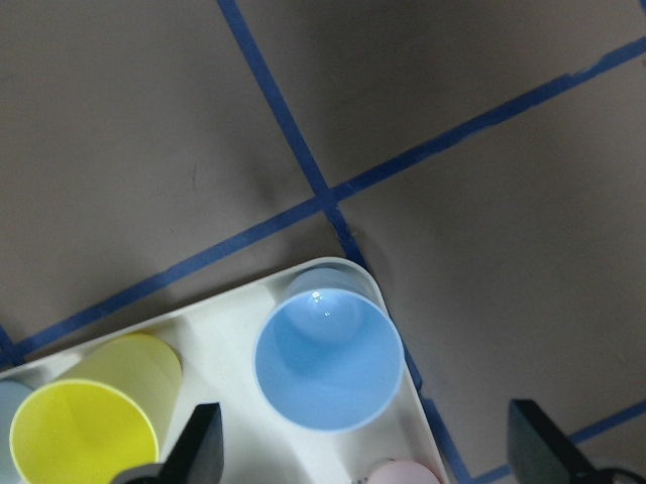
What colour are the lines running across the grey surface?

The lines are dark blue.

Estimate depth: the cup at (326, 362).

30.2 cm

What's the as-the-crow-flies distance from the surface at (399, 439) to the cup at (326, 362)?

9.0 cm

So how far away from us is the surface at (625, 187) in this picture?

31.3 cm

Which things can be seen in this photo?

Cups, a tray, a pink item, gripper fingers, a lined surface.

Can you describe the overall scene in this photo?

The camera looks down at a grey surface crossed by straight lines that form a grid. A pale tray in the lower part of the view holds plastic cups and a partly visible pink item. Dark gripper fingers show at the bottom edge.

